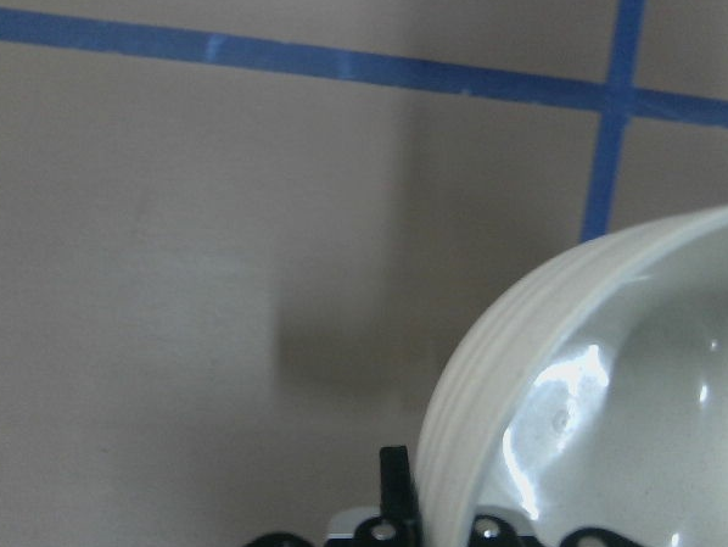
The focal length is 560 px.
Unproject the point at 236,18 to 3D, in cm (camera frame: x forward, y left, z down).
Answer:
(19.9, 4.4, -8.9)

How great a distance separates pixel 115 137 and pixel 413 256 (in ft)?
0.375

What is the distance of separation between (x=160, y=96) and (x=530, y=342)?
152 mm

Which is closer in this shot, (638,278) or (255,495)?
(638,278)

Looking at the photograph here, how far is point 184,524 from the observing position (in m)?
0.218

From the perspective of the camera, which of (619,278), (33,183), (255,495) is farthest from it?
(255,495)

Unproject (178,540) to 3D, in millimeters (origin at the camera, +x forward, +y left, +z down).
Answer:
(218, 72, 103)

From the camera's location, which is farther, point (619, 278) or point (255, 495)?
point (255, 495)

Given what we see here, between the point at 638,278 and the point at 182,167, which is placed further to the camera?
the point at 182,167

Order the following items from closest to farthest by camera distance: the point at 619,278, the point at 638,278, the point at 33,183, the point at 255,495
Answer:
the point at 619,278
the point at 638,278
the point at 33,183
the point at 255,495

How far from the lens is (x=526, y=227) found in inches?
8.54

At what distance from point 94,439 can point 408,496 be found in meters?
0.138

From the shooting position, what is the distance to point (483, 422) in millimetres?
121

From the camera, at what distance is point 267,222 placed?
207 millimetres

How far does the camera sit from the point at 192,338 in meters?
0.210

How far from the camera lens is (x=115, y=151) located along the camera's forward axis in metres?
0.200

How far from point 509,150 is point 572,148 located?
0.025m

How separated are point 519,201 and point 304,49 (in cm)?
9.7

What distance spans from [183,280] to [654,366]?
0.564 ft

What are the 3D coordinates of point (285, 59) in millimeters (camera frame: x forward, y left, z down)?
(202, 28, -76)

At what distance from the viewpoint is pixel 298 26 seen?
20.1 centimetres

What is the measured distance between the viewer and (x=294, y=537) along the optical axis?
108mm

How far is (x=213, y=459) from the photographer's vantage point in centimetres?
21.6
